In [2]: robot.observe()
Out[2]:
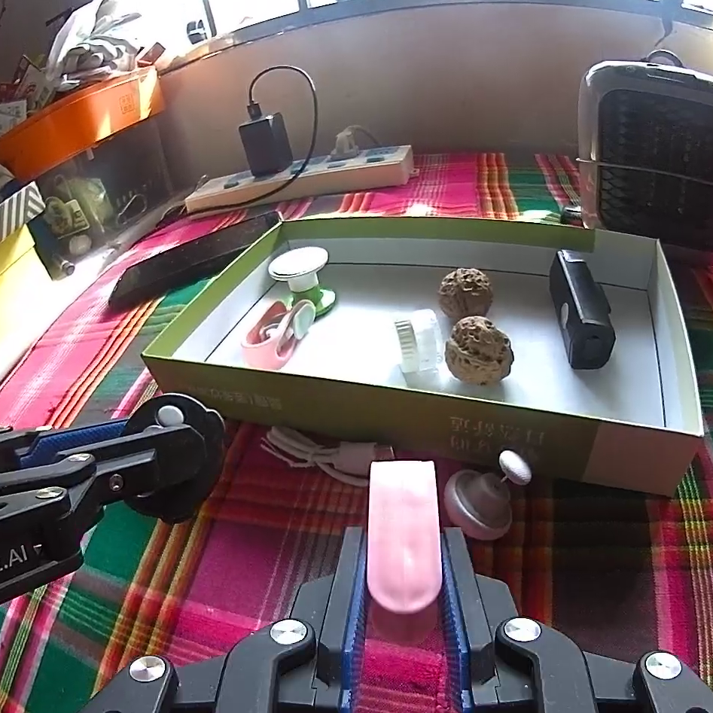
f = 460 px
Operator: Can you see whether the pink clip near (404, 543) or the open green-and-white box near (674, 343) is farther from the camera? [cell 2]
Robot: open green-and-white box
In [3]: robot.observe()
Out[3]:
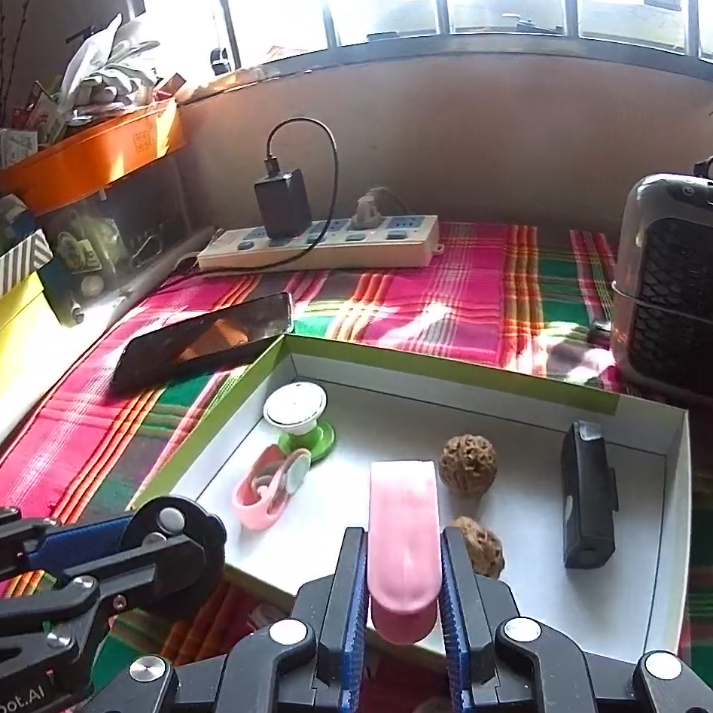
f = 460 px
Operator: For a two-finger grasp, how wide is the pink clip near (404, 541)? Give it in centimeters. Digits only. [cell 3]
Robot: 1.7
